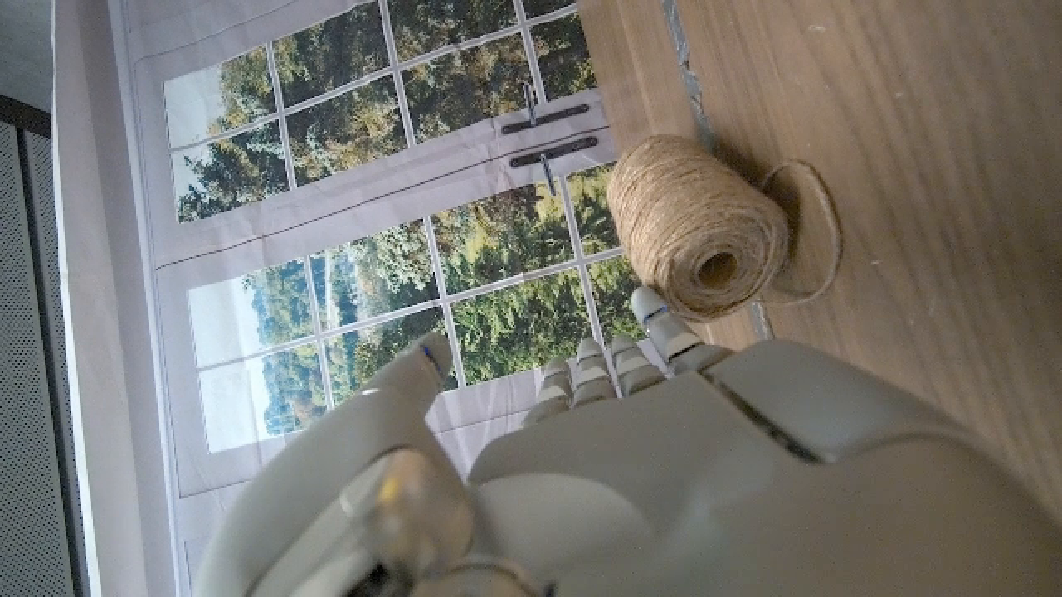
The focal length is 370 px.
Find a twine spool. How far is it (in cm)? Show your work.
Location: (702, 231)
Edges: (614, 172), (763, 286)
Apparent size = √((763 - 614)² + (286 - 172)²) = 188 px
True size ≈ 10.0 cm
Depth = focal length · true size / apparent size = 370 · 10.0 / 188 = 19.7 cm
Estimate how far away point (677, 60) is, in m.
0.259
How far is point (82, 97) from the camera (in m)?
0.626
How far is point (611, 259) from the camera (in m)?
0.507
